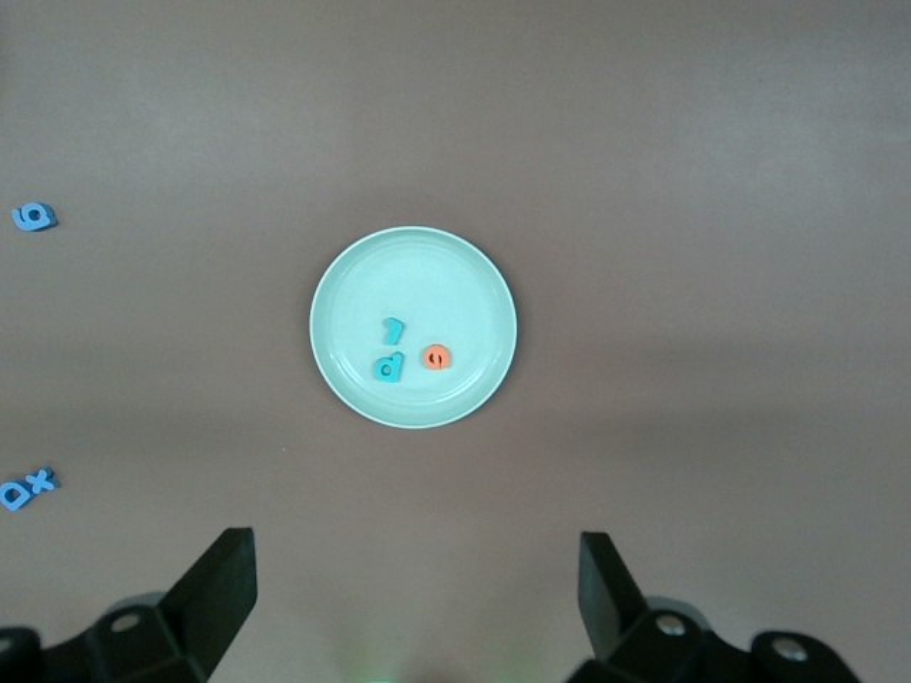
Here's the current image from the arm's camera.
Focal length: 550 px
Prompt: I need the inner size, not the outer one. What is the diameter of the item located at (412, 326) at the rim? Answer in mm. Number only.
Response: 187

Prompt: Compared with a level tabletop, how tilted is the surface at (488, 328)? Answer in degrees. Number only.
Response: 21

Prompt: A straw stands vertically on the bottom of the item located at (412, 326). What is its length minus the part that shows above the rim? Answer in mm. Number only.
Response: 17

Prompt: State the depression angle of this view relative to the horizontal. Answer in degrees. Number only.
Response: 77

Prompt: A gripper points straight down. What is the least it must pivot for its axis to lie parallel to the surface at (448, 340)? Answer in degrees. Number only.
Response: 88

